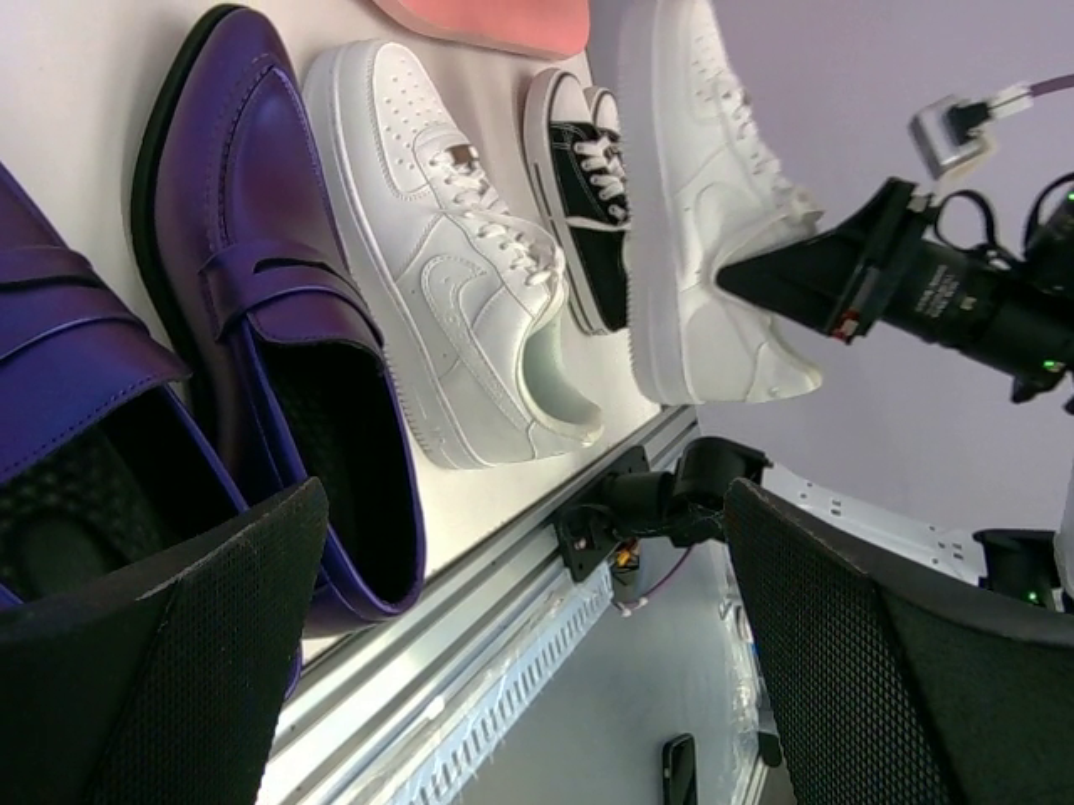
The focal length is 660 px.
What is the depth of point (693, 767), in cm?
74.5
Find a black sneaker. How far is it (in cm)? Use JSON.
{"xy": [576, 166], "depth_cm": 60.9}
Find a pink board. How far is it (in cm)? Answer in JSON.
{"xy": [549, 29], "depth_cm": 62.1}
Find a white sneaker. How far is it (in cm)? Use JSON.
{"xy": [460, 277], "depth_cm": 38.8}
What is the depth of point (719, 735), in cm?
83.6
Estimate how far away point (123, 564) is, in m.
0.243
